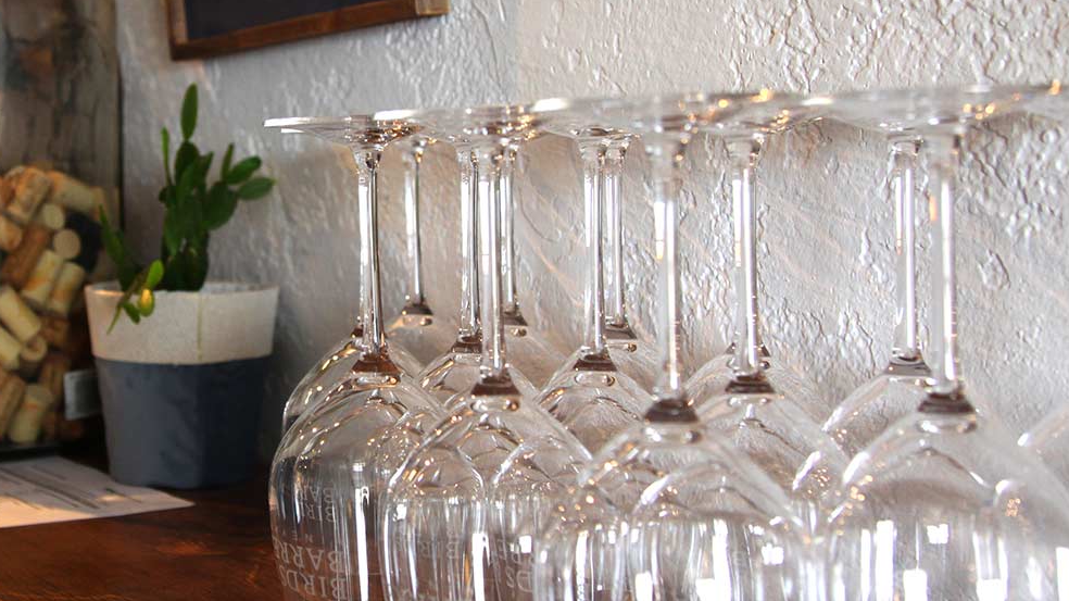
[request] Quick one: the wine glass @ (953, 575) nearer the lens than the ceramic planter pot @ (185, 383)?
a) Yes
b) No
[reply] a
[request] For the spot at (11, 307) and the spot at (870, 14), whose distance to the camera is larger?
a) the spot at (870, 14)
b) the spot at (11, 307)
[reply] b
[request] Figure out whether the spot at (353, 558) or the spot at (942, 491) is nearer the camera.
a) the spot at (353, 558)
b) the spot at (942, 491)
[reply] b
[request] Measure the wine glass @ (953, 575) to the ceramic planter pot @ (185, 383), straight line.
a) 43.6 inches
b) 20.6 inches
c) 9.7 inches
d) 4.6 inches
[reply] b
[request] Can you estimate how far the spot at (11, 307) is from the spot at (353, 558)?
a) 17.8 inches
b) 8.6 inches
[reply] a
